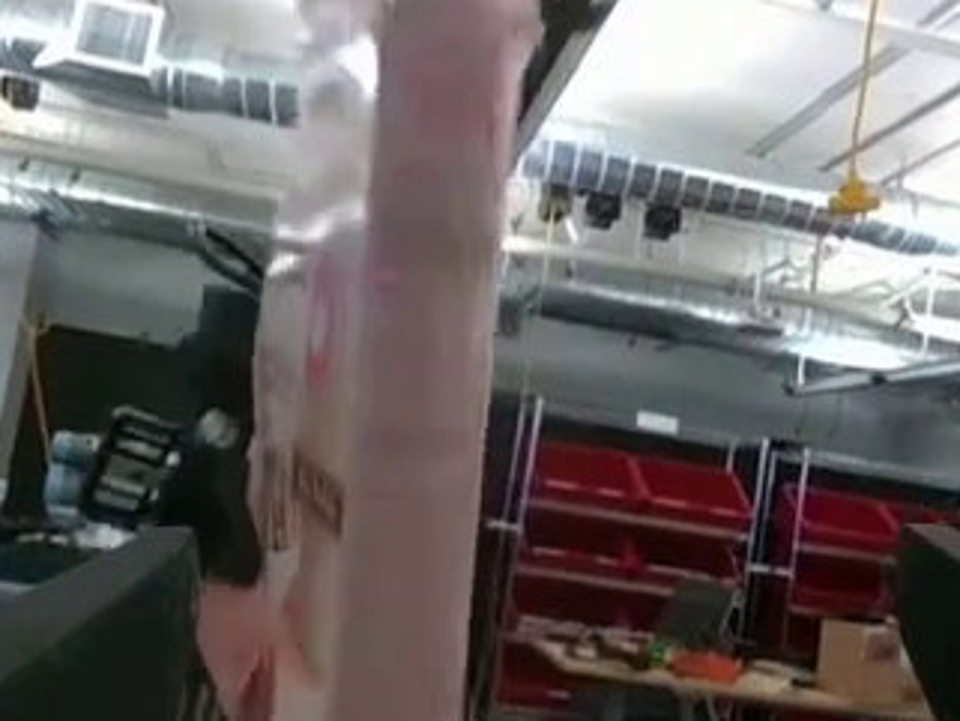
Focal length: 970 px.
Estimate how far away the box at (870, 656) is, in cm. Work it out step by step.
Real size ~ 25.4 cm
Edges: (870, 623), (870, 704)
Size in pixels = 704 - 623 = 81 px
Depth = focal length * real size / size in pixels = 970 * 25.4 / 81 = 304.2 cm
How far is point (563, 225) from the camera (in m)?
4.949
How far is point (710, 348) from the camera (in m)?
5.352
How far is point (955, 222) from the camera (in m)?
4.248
